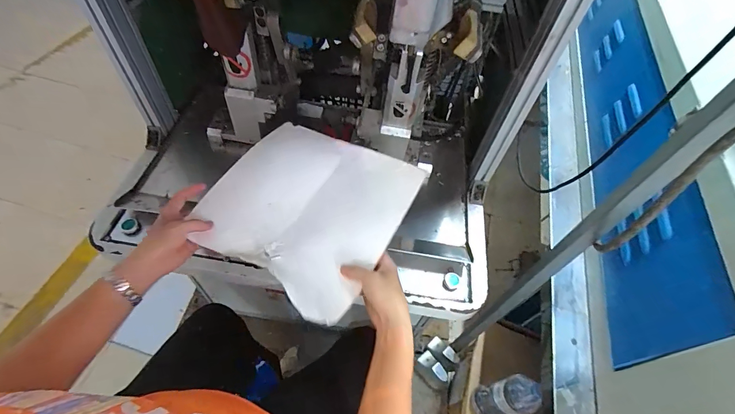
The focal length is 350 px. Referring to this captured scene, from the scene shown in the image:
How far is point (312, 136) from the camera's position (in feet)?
2.005

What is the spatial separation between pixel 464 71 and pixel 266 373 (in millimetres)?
863

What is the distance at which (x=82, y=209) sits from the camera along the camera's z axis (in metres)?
1.671

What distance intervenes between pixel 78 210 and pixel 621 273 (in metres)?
2.111

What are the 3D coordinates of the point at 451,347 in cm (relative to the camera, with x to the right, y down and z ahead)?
(30.2, 50.4, 125.2)

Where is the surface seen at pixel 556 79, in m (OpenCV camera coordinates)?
(0.641, -0.432, 1.190)

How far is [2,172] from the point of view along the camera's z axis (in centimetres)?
178.2

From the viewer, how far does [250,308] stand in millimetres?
1121

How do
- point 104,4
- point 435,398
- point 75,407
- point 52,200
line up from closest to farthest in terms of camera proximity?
1. point 75,407
2. point 104,4
3. point 435,398
4. point 52,200

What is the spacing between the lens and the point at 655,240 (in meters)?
0.607

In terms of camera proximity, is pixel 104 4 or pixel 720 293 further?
pixel 104 4

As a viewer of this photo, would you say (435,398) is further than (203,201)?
Yes

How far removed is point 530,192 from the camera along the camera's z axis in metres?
1.750

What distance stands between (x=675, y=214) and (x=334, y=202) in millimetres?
556

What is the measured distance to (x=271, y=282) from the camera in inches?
23.78

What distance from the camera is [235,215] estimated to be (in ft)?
1.772

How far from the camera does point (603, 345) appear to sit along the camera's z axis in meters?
0.671

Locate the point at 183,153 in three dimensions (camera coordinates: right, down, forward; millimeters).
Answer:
(-377, -109, 717)

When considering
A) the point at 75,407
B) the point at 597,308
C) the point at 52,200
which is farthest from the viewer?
the point at 52,200

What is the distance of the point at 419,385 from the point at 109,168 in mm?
1840

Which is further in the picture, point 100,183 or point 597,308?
point 100,183

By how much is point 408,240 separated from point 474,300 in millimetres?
170

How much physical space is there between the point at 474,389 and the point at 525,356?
9.14 inches
